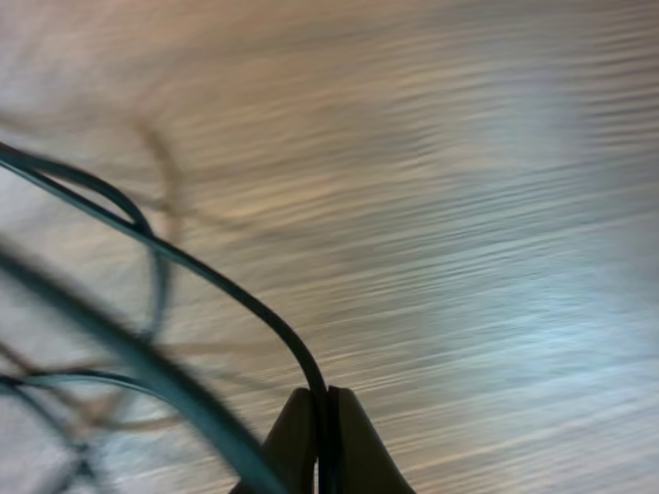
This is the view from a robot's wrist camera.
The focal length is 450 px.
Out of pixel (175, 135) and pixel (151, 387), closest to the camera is pixel (175, 135).
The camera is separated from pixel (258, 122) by 5 in.
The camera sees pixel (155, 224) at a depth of 5 in.
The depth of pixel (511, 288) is 7 in.
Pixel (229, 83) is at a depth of 5 in.
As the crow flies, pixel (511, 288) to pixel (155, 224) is 5 in.
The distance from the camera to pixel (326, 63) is 5 in.
